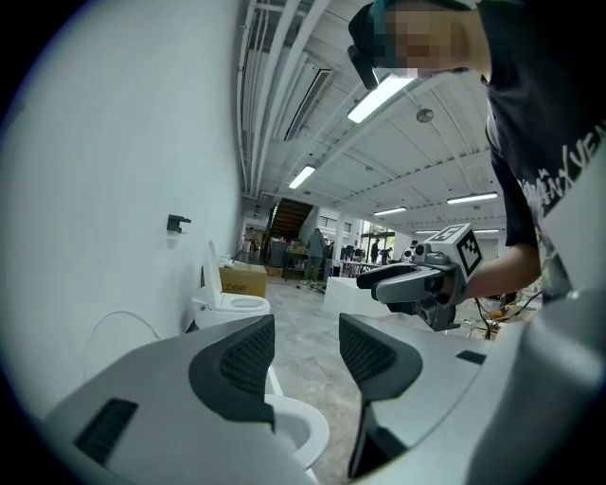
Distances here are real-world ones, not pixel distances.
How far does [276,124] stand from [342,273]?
453.5 centimetres

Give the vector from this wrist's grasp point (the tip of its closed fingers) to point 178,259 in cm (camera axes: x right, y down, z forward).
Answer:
(-102.2, 6.2, 80.6)

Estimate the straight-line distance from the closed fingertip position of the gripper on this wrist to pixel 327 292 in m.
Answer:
2.700

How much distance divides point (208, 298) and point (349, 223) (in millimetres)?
4738

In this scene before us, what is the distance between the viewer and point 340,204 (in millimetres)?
4780

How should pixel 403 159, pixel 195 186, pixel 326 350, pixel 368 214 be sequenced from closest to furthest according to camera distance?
pixel 195 186
pixel 326 350
pixel 403 159
pixel 368 214

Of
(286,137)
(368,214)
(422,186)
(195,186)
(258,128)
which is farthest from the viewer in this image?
(368,214)

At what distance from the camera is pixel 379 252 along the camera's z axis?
5022mm

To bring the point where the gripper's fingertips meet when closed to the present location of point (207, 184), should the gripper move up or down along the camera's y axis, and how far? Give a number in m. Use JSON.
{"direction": "up", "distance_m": 0.727}

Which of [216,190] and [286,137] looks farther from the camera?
[286,137]

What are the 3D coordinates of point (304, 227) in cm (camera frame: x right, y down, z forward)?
(-2.5, -62.8, 526.4)

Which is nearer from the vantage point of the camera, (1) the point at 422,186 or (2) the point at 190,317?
(2) the point at 190,317

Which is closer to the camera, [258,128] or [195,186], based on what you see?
[195,186]

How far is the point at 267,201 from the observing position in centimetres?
502.1

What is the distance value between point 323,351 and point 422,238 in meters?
6.065

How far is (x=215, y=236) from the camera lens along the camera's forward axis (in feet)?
6.731

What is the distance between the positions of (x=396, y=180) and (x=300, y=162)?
2342 mm

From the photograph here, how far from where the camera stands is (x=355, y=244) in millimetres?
4894

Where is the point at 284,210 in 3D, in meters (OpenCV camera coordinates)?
(-0.732, -1.208, 4.950)

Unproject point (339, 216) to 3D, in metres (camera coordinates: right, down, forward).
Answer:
(1.197, -0.984, 4.827)

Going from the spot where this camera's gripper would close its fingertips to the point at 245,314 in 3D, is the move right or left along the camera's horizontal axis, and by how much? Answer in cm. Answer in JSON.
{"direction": "left", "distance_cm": 51.6}

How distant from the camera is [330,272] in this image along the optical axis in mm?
4705

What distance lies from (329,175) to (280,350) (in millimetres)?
3691

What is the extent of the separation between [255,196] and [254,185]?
0.878 metres

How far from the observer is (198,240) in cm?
133.7

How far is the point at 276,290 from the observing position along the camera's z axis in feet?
10.760

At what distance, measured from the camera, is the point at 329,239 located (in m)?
4.948
